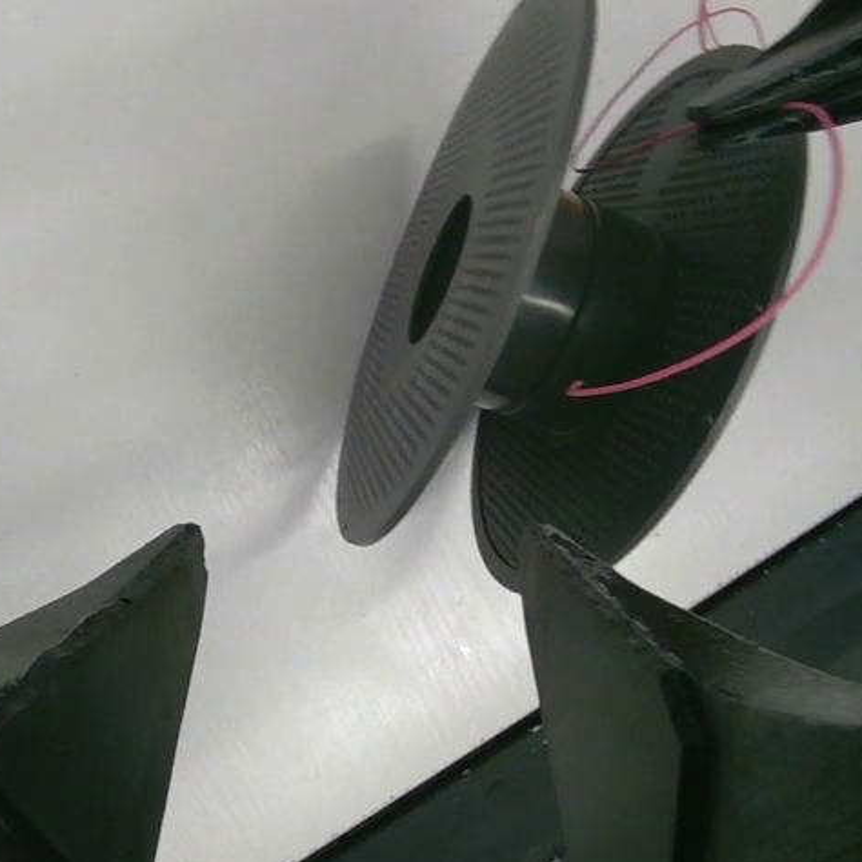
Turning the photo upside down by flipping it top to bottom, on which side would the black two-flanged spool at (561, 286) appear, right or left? right
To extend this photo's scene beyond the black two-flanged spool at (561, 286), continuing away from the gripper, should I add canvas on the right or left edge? right
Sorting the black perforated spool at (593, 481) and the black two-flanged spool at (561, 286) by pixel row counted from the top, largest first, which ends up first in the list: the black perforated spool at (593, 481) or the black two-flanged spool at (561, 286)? the black perforated spool
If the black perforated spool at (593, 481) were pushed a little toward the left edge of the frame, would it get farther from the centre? no
